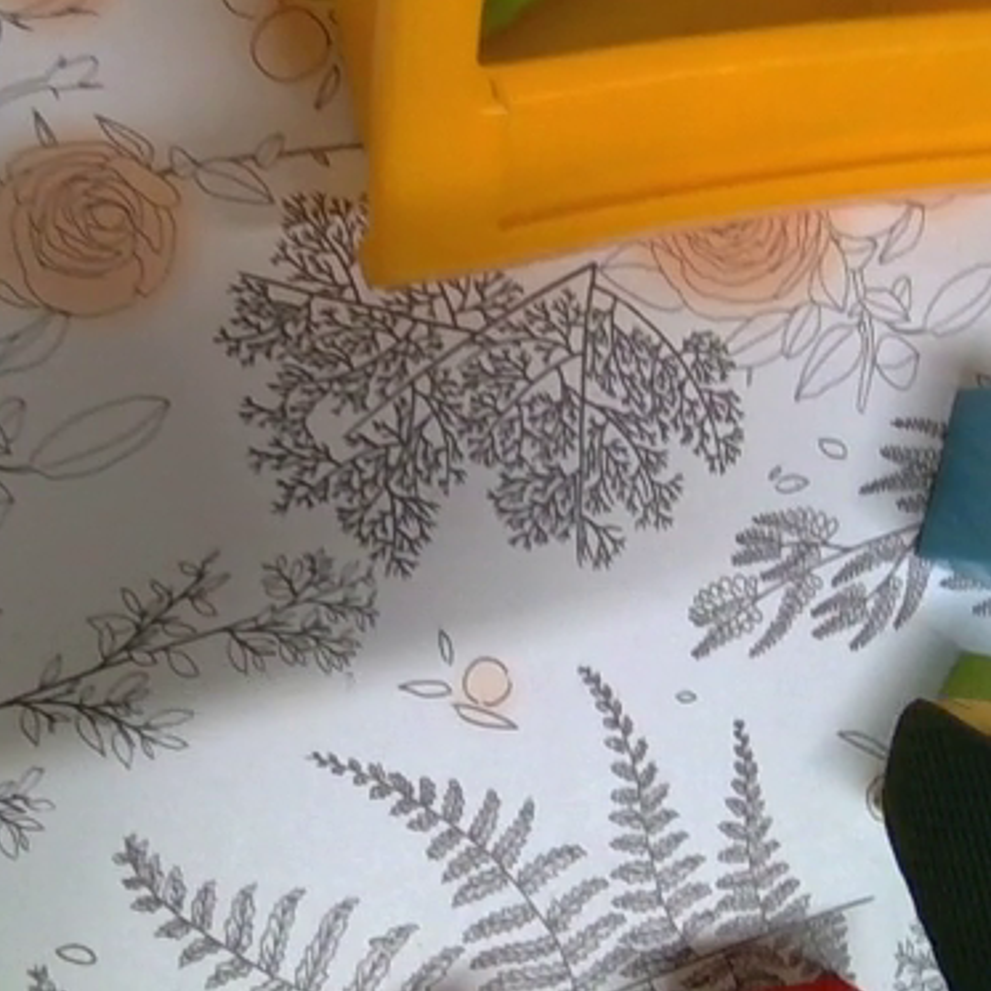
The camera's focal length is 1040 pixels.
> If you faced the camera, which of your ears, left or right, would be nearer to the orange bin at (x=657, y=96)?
Left
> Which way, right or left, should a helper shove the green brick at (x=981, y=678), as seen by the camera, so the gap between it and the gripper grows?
Right
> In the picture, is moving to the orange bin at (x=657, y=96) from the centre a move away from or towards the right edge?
Towards
